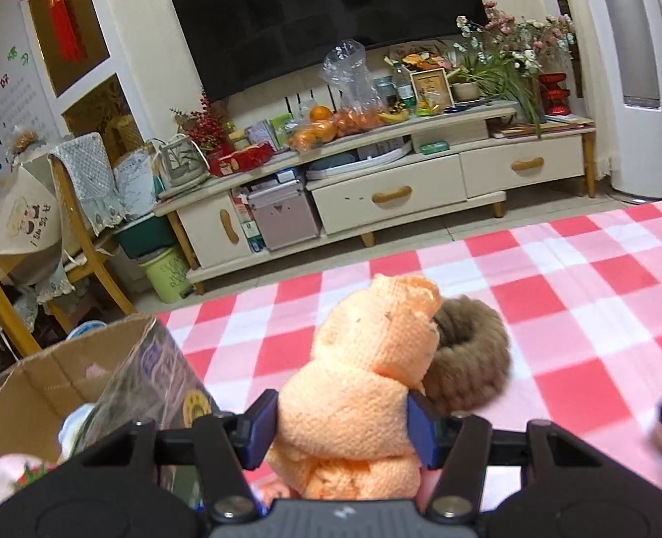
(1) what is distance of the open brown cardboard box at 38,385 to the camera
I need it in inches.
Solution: 10.0 in, roughly.
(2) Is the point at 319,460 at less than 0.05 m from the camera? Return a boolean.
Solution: false
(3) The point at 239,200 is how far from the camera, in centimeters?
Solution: The depth is 126.7 cm.
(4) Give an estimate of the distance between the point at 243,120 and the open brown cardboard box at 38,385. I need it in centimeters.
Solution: 133.7 cm
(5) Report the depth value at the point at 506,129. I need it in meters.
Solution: Close to 1.122 m.
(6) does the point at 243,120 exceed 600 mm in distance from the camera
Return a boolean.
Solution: true
